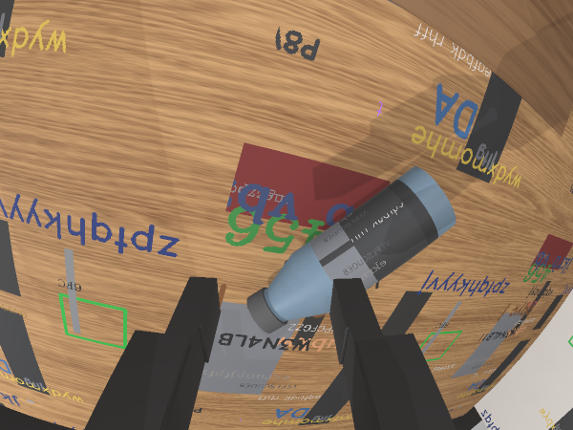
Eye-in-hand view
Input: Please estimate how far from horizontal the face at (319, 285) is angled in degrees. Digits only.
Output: 33
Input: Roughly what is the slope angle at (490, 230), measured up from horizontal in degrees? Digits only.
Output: 0
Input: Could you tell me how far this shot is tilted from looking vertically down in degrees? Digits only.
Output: 30
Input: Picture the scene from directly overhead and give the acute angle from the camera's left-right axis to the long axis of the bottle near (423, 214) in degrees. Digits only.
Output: 34
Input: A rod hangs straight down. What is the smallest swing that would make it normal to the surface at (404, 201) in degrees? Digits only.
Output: 63
